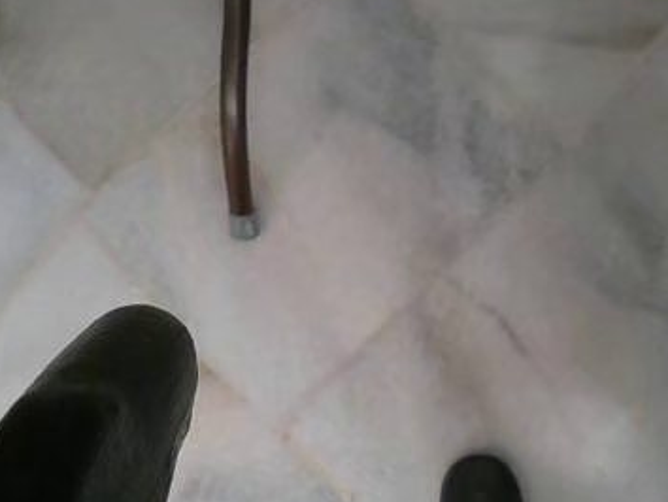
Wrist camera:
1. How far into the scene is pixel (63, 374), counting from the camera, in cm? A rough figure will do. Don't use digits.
Eight centimetres
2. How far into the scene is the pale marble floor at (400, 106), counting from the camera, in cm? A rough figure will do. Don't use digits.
Sixty-eight centimetres
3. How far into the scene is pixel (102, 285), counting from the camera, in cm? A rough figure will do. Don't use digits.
Sixty-nine centimetres
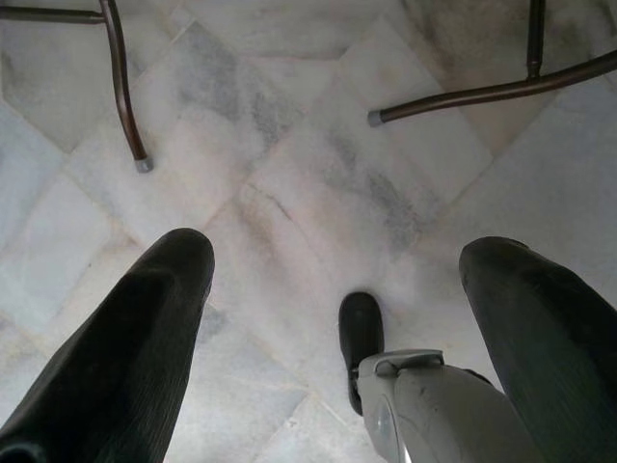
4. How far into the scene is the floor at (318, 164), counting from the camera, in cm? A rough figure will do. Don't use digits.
Sixty-five centimetres
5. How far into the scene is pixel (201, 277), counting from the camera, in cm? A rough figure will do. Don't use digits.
Nine centimetres
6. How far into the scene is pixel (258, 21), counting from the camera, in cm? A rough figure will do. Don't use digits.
Sixty-eight centimetres
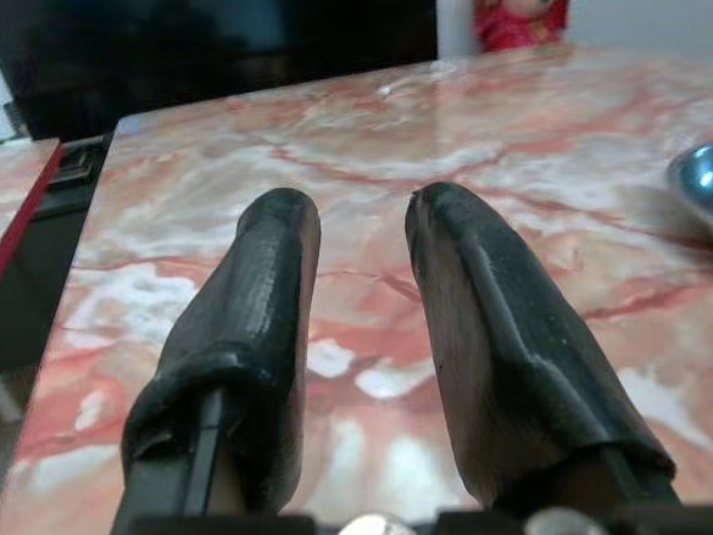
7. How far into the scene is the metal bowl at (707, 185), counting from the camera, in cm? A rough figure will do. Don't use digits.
Twenty-eight centimetres
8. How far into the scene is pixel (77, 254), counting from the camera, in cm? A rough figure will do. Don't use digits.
Thirty-seven centimetres
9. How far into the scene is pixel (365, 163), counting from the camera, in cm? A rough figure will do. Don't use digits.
Forty-seven centimetres
